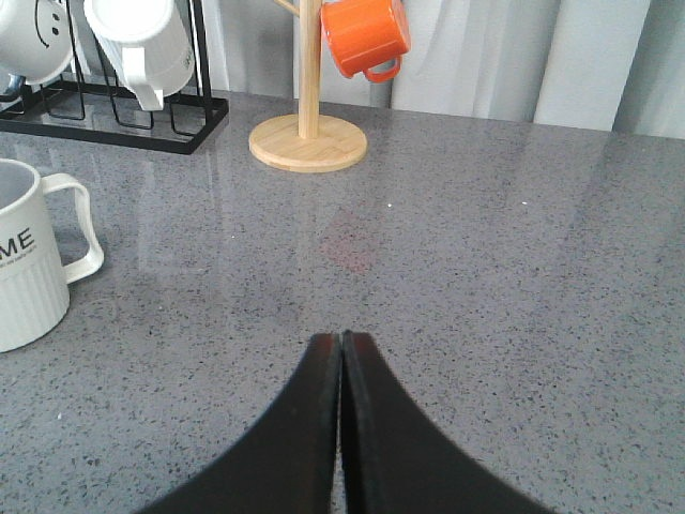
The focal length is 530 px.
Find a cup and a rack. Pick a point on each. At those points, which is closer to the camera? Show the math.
Cup: pixel (34, 277), depth ≈ 32.5 cm
Rack: pixel (75, 107), depth ≈ 62.9 cm
Compare the depths: 32.5 < 62.9
Answer: cup
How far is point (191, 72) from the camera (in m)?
0.551
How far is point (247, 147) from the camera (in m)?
0.582
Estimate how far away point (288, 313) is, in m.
0.373
